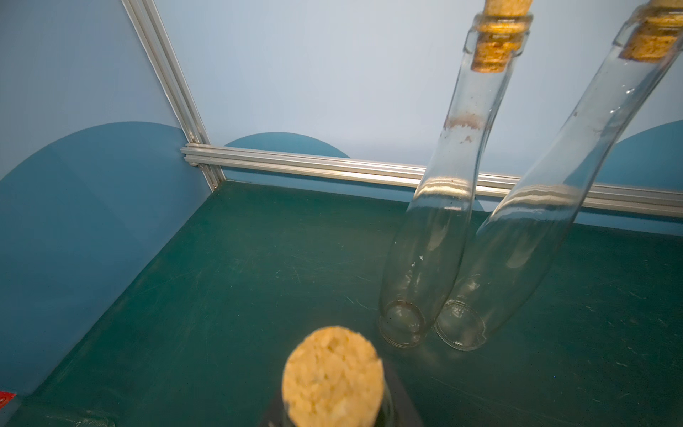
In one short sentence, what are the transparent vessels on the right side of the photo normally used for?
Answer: They are normally used for holding liquids.
Which lies at a shorter distance from the camera: point 450,131 or the cork at pixel 332,377?
Answer: The cork at pixel 332,377.
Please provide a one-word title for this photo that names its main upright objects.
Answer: Bottles
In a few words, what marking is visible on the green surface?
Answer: Faint, light scratches.
